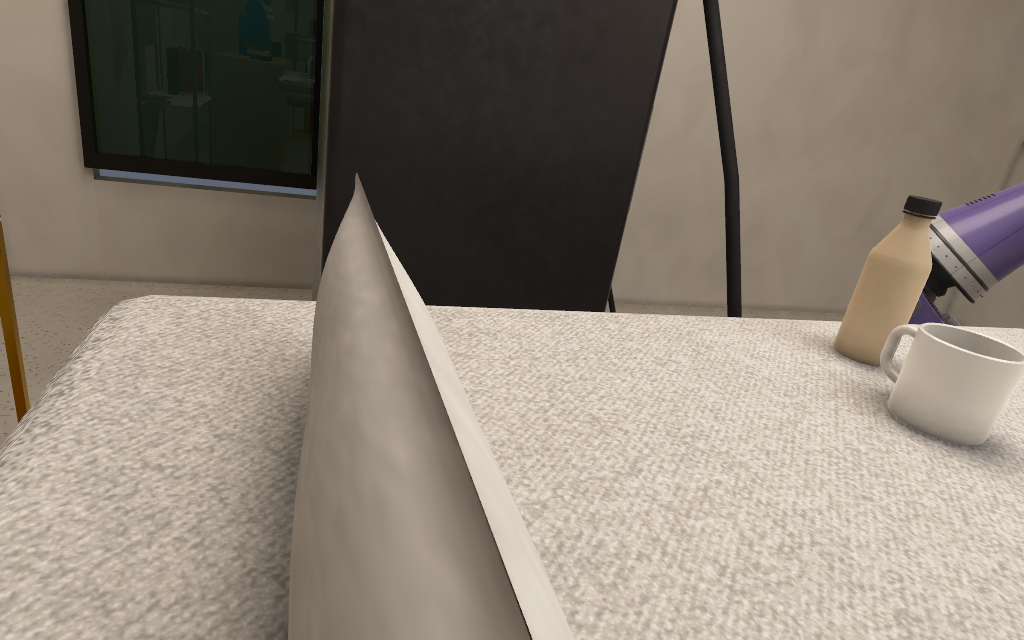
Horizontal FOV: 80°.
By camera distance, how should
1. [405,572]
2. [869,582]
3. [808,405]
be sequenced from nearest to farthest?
[405,572] < [869,582] < [808,405]

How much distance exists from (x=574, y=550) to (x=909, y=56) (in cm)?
389.5

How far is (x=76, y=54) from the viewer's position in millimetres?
2181

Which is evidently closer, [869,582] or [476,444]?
[476,444]

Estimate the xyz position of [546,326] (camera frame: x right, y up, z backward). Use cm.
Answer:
(3.9, -0.7, -68.3)

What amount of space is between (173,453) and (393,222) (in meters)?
1.09

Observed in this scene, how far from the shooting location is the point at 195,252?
2592 millimetres

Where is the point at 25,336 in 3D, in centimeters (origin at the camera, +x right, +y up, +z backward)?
(-162.1, -5.5, -201.8)

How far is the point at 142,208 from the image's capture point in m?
2.47

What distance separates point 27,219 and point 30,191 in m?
0.11

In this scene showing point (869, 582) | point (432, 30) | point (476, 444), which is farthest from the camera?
point (432, 30)

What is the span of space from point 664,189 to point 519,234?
1838mm

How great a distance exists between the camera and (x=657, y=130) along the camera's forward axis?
9.823 ft

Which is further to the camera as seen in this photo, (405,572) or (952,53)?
(952,53)

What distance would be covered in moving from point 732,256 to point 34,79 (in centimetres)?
249.0

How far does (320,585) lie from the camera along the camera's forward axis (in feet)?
0.56

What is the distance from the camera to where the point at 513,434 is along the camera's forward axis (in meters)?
0.47

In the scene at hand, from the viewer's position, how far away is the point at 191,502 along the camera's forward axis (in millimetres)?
346

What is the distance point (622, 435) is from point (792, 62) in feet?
10.54

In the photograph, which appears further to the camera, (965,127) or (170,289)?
(965,127)

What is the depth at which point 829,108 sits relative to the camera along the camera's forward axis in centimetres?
323.5

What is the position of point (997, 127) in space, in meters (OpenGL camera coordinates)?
(2.914, 1.155, -3.634)

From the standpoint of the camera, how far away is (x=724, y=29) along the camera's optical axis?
113.64 inches
